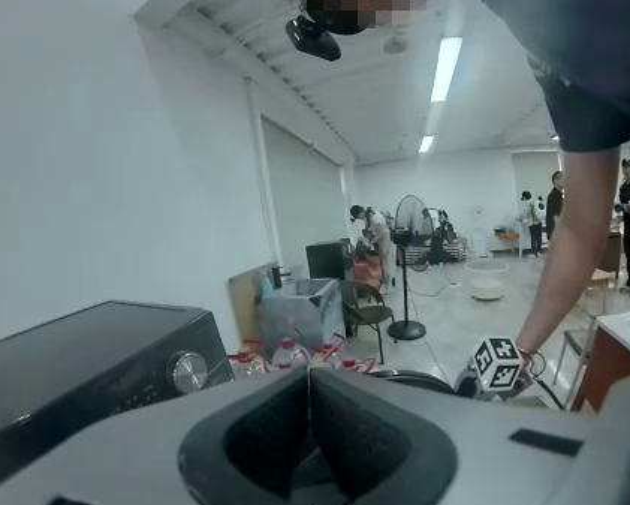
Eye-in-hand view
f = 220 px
> What is the direct line distance between the spot at pixel column 151, row 77 and the spot at pixel column 388, row 340, in cm? Digits only.
303
> Tell me if the spot at pixel column 250, row 179 is nearer to the camera than 400 centimeters. Return a boolean.
true
> Could you estimate how far the spot at pixel column 151, row 77 is from the camera, in cm? Digits only.
95
